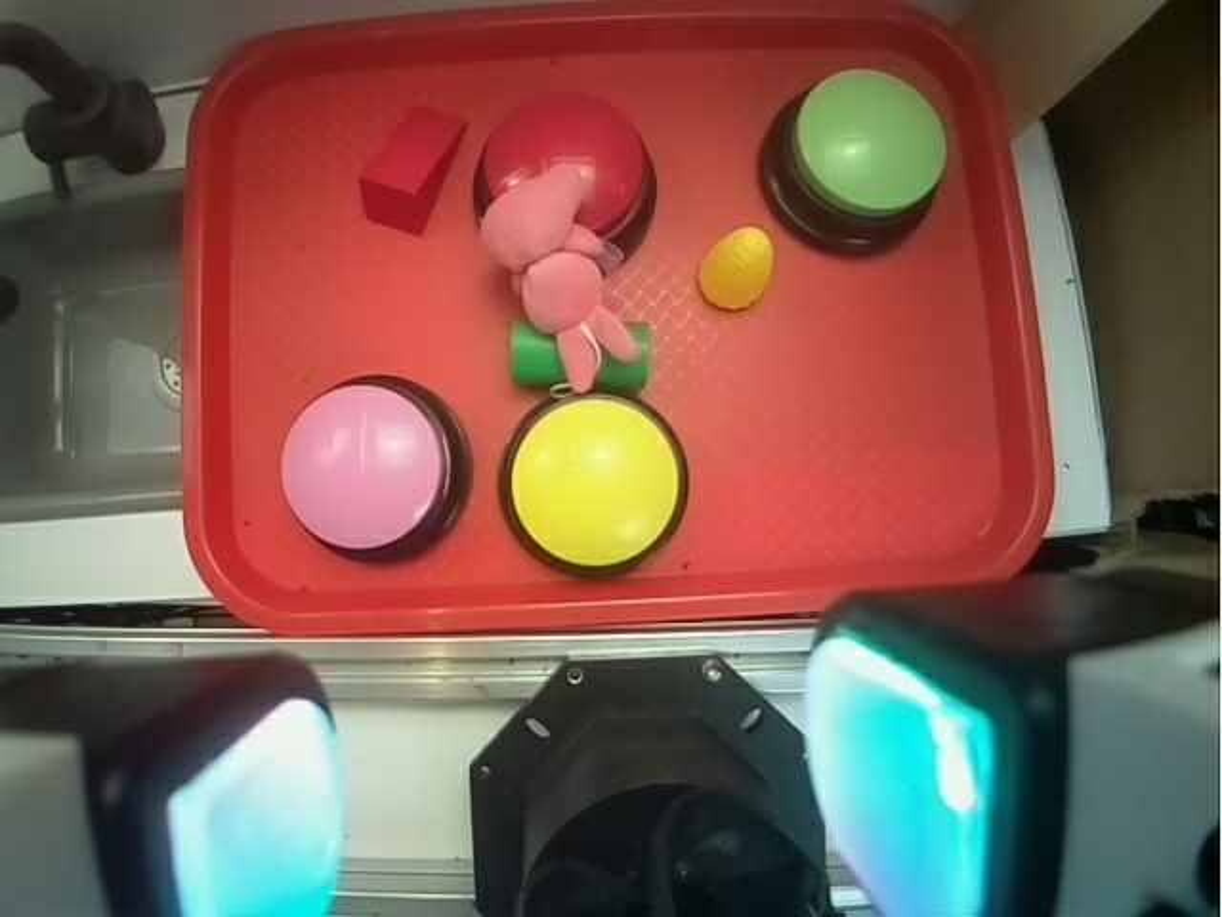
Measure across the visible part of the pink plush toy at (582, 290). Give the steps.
Actual span: about 8.2 cm
Endpoints: (518, 186), (625, 360)
Apparent span = sqrt((625 - 518)^2 + (360 - 186)^2) = 204 px
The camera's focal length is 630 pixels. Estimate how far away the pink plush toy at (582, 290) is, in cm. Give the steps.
Depth = focal length * actual span / apparent span = 630 * 8.2 / 204 = 25.3 cm
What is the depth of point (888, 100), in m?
0.279
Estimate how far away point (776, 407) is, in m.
0.306
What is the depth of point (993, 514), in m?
0.303
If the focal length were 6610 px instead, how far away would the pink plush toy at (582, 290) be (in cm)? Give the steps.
Depth = focal length * actual span / apparent span = 6610 * 8.2 / 204 = 265.7 cm
